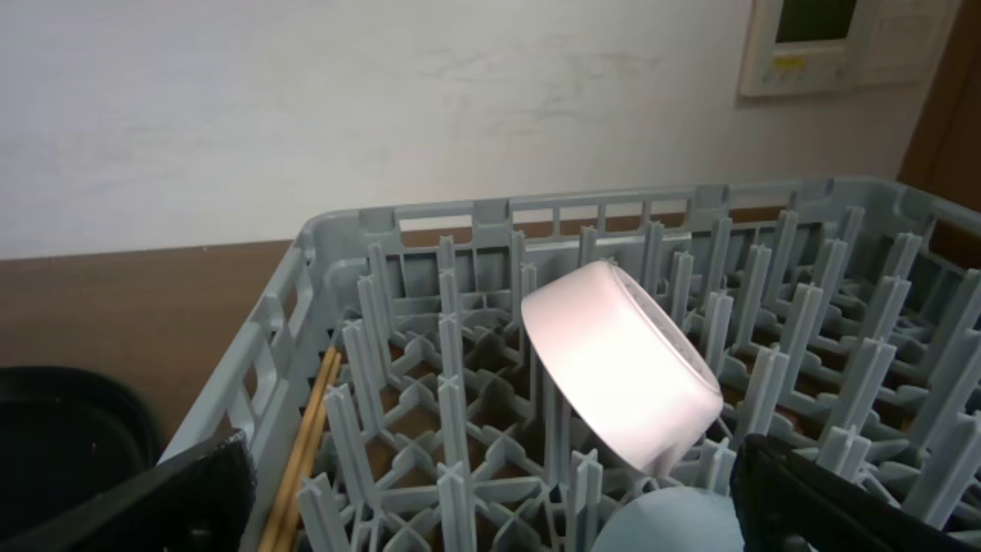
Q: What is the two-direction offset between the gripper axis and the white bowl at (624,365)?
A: right 6.1 cm / down 5.7 cm
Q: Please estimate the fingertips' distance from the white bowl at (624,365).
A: 14.1 cm
